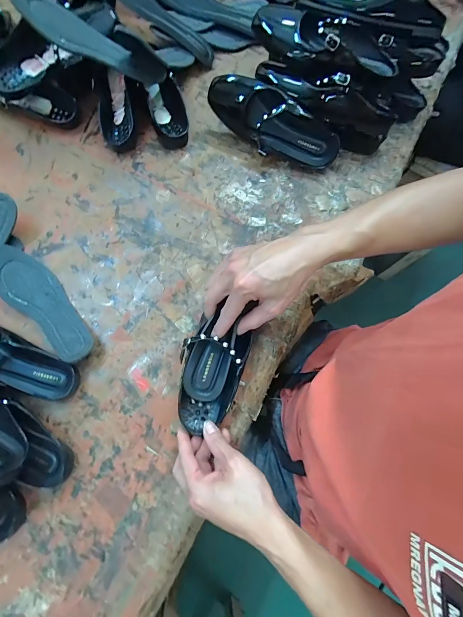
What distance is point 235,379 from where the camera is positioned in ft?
1.295

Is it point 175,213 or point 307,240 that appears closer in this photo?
point 307,240

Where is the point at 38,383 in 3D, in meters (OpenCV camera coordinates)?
(-0.271, 0.103, 0.378)

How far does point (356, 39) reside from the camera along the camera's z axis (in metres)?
0.467

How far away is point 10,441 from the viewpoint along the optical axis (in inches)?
12.85

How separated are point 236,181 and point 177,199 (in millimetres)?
104

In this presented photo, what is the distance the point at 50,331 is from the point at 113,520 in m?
0.264

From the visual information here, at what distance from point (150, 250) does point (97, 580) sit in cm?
44.2

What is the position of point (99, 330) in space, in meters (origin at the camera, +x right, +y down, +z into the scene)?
(-0.204, 0.032, 0.424)

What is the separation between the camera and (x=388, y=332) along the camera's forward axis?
36.3 cm

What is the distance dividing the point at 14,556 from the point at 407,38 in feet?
3.020

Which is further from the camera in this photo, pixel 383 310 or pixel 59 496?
pixel 383 310

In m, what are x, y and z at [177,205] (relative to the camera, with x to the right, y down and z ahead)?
(-0.098, -0.172, 0.484)

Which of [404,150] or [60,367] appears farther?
[404,150]

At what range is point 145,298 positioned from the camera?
1.463 feet

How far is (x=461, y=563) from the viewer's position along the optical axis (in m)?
0.215

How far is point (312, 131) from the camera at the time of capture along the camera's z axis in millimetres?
502

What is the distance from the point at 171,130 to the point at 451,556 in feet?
2.023

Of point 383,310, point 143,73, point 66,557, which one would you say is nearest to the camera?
point 66,557

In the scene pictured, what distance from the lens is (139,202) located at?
1.580 ft

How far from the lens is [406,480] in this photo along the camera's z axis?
26.3 centimetres

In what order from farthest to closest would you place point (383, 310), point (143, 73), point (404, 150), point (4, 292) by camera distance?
1. point (383, 310)
2. point (404, 150)
3. point (143, 73)
4. point (4, 292)

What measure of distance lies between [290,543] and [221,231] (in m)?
0.402
